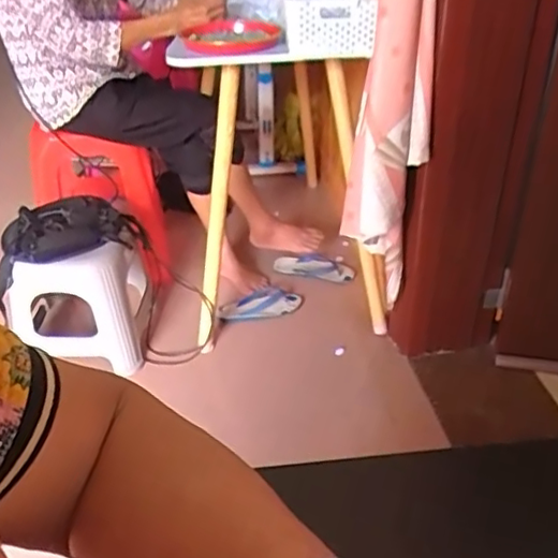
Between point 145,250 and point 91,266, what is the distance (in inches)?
7.22

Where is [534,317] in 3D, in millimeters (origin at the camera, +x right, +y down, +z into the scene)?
(651, 97, 1620)

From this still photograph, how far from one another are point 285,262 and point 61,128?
2.493ft

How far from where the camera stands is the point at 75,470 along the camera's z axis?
319 millimetres

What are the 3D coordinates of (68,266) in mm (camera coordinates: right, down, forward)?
(-490, -29, 1476)

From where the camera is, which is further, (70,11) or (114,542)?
(70,11)

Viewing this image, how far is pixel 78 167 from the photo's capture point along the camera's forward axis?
2.21m

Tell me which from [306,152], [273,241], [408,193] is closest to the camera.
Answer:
[408,193]

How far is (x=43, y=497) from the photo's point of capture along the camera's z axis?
315 millimetres

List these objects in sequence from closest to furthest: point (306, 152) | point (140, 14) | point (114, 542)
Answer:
point (114, 542), point (140, 14), point (306, 152)

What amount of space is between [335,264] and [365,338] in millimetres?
324

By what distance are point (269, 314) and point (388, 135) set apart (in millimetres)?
668

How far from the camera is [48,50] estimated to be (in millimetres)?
1491

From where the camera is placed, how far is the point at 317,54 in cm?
131.3

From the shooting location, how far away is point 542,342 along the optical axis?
160.2cm

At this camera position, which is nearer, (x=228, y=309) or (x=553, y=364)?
(x=553, y=364)

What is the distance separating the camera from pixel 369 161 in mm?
1282

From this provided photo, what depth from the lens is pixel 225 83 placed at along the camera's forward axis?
1.39 meters

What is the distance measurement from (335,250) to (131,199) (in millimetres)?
678

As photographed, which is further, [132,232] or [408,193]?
[132,232]

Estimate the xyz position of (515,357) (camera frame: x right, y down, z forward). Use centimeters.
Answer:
(58.9, 19.6, 158.6)

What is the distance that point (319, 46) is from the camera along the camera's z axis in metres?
1.29

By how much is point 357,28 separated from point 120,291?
31.48 inches
